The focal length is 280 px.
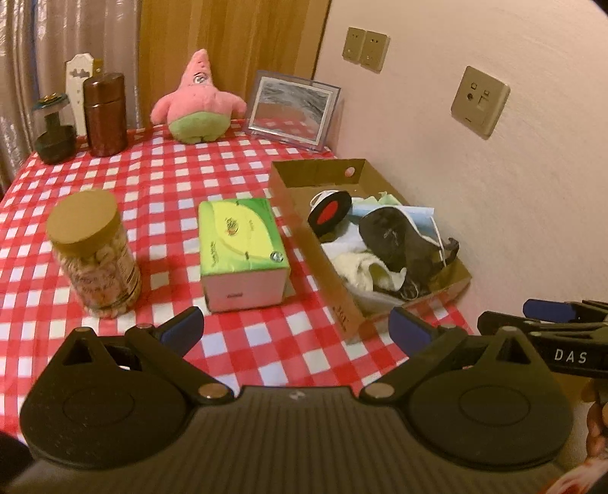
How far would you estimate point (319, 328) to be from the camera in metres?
0.342

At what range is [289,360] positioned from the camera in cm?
30.5

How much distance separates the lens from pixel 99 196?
26.1 cm

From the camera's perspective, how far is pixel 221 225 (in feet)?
1.074

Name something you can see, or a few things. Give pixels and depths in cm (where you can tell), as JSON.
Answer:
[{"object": "cream towel", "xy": [357, 266], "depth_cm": 32.7}, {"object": "black face mask", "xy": [395, 239], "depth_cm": 37.1}, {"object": "green tissue box", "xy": [239, 243], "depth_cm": 31.0}, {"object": "brown canister", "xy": [105, 113], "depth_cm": 48.3}, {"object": "pink starfish plush", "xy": [198, 106], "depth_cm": 56.1}, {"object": "cardboard box", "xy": [288, 189]}]

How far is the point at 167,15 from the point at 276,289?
2.289ft

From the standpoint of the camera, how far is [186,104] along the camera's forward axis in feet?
1.821

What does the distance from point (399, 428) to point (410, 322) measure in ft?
0.231

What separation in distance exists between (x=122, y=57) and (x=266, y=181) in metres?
1.273

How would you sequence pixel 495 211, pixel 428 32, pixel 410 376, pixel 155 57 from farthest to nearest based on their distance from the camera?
pixel 155 57 > pixel 428 32 > pixel 495 211 > pixel 410 376

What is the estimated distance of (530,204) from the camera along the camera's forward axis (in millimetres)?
270

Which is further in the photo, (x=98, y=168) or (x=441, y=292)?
(x=98, y=168)

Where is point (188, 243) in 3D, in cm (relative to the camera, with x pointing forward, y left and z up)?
(40.8, 16.2, -0.5)

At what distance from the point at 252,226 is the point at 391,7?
0.522 m

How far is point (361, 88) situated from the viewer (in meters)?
0.565

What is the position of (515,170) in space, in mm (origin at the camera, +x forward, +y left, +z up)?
(283, -290, 93)

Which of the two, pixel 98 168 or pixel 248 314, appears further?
pixel 98 168

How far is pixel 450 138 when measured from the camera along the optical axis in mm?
378
